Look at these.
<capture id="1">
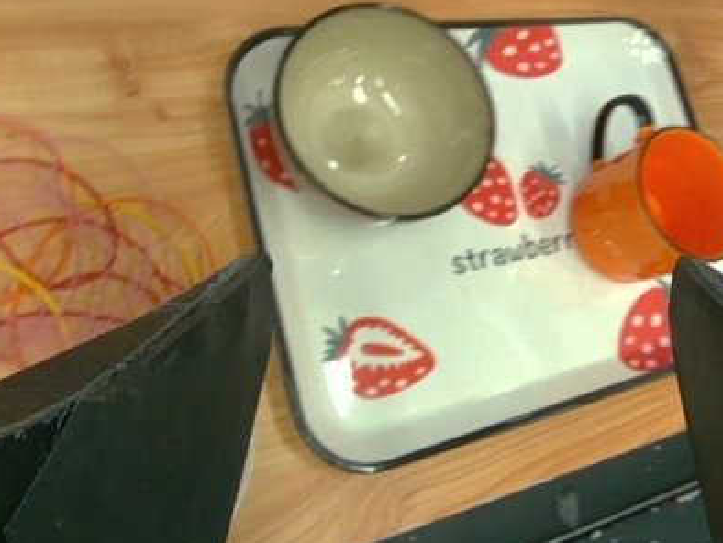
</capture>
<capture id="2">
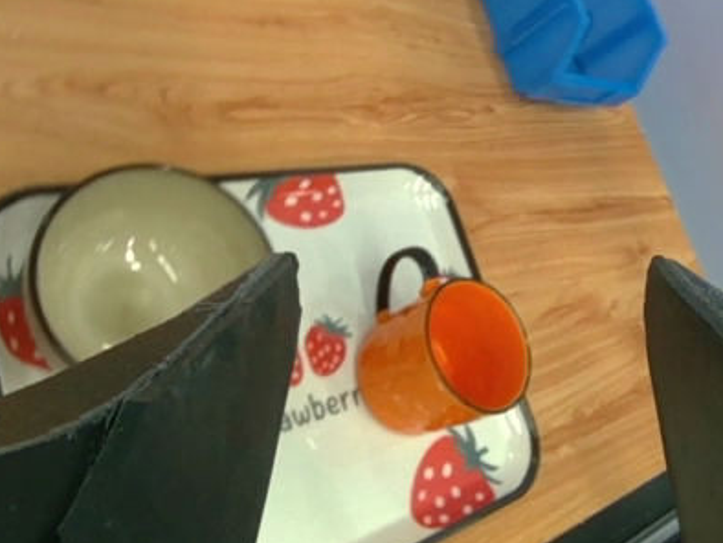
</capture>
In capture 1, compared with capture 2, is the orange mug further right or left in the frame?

Right

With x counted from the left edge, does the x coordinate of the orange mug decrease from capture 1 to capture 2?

Yes

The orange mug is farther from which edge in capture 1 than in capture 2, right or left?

Left

